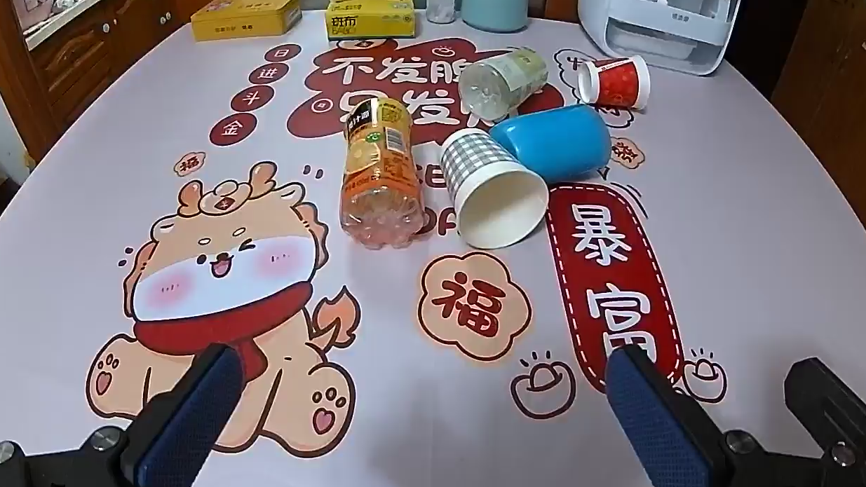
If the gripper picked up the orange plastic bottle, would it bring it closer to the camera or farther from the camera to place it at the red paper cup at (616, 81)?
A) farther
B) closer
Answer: A) farther
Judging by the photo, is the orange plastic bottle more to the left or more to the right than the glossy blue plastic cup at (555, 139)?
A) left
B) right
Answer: A) left
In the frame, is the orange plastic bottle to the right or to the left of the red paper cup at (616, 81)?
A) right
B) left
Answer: B) left
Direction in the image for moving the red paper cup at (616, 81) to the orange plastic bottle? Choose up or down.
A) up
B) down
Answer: B) down
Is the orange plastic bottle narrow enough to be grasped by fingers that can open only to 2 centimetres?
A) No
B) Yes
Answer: A) No
